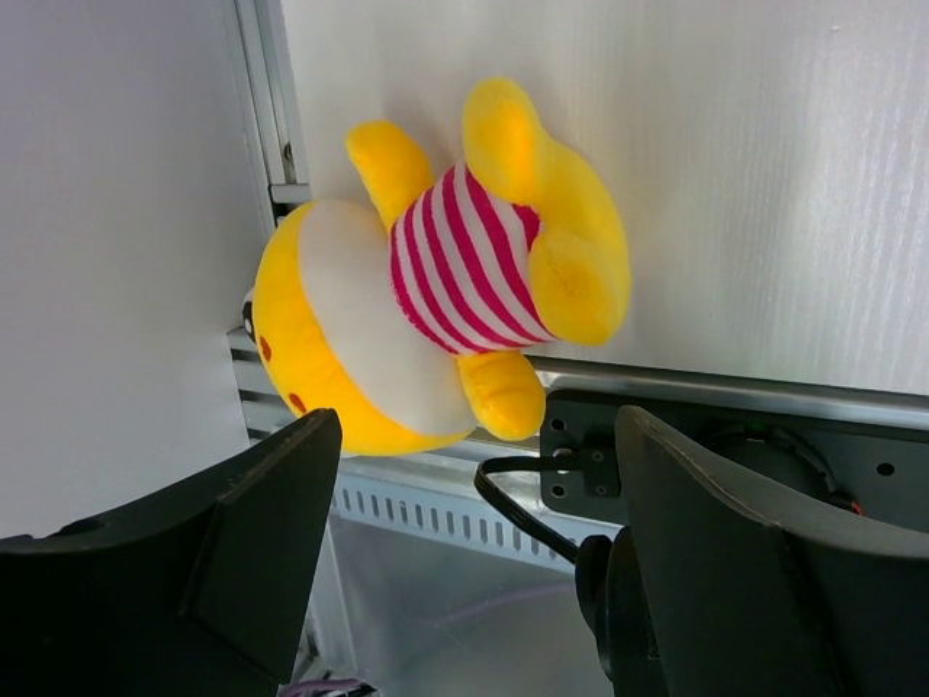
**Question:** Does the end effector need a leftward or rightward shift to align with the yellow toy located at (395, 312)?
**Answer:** Left

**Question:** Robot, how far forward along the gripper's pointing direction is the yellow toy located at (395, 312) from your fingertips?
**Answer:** 77 mm

